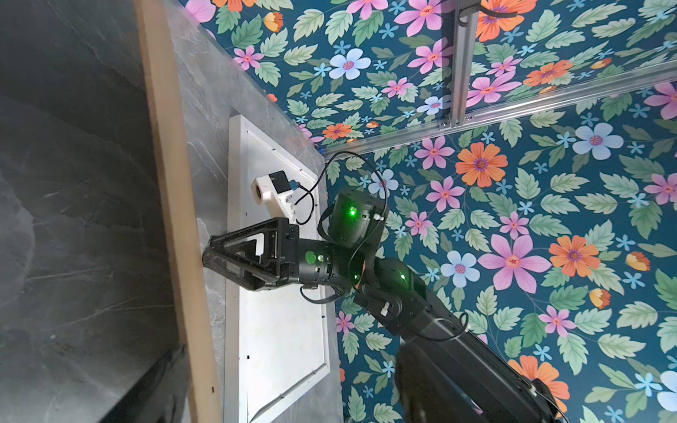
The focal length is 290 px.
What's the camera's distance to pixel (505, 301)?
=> Around 79.0 cm.
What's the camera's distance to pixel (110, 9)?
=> Around 27.7 cm.
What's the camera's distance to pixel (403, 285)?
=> Around 36.7 cm.
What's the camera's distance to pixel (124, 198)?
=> Around 27.1 cm.
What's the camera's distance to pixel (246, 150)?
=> Around 48.8 cm.
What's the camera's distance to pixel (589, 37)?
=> Around 63.0 cm.
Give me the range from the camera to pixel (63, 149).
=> Around 22.2 cm.
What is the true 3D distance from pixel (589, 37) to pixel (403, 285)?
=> Around 63.2 cm.
